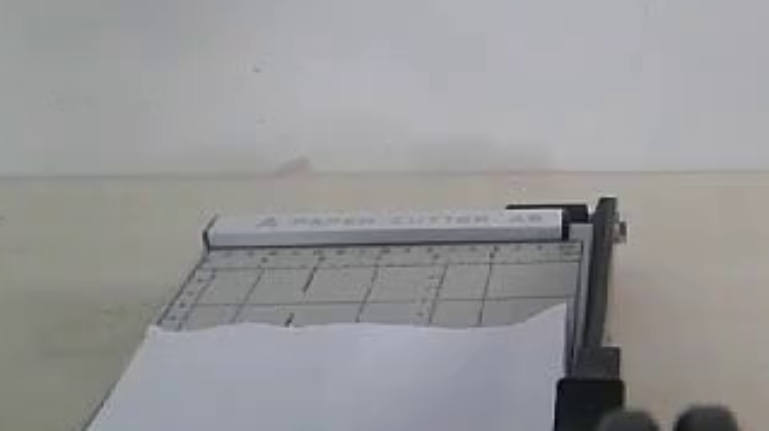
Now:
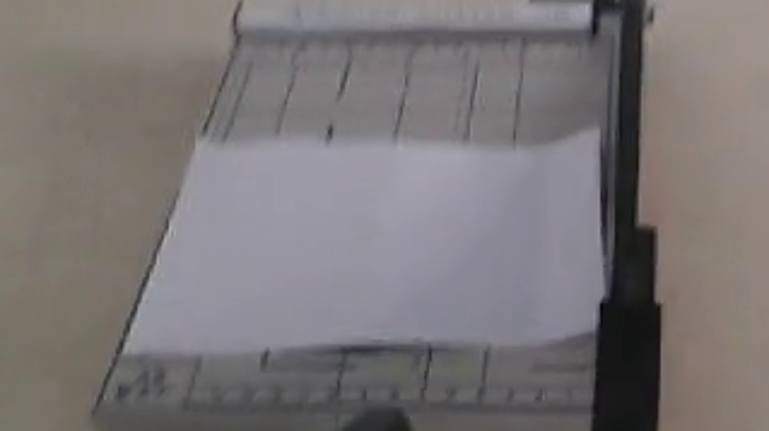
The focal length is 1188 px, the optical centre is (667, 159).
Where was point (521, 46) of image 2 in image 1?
[492, 249]
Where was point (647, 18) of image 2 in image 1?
[618, 231]
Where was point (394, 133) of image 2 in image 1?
[355, 321]
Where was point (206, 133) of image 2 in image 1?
[159, 323]
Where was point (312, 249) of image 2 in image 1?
[254, 415]
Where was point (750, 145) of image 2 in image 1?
[724, 348]
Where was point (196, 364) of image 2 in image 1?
out of view
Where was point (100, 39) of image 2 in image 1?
[67, 277]
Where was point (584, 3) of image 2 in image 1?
[556, 211]
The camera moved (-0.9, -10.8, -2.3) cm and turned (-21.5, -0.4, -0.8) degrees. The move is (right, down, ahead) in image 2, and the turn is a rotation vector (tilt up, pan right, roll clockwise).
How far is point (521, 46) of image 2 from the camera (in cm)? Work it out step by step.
In image 1: (492, 249)
Lens distortion: small
With the camera's turn undone = (492, 249) rotated by (21.5, 0.4, 0.8) degrees = (495, -210)
Disparity in y = -210 − 46 = -256 px
Pixels from centre = -210 − 159 = -369 px
Depth = (focal length × move down − pixels from centre × move ahead) / disparity = (1188 × (-10.8) − (-369) × (-2.3)) / (-256) = (-12830.4 − 848.7) / (-256) = -13679.1 / (-256) = 53.4 cm
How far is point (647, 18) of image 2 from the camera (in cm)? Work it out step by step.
In image 1: (618, 231)
Lens distortion: small
With the camera's turn undone = (618, 231) rotated by (21.5, 0.4, 0.8) degrees = (626, -228)
Disparity in y = -228 − 18 = -246 px
Pixels from centre = -228 − 159 = -387 px
Depth = (focal length × move down − pixels from centre × move ahead) / disparity = (1188 × (-10.8) − (-387) × (-2.3)) / (-246) = (-12830.4 − 890.1) / (-246) = -13720.5 / (-246) = 55.8 cm
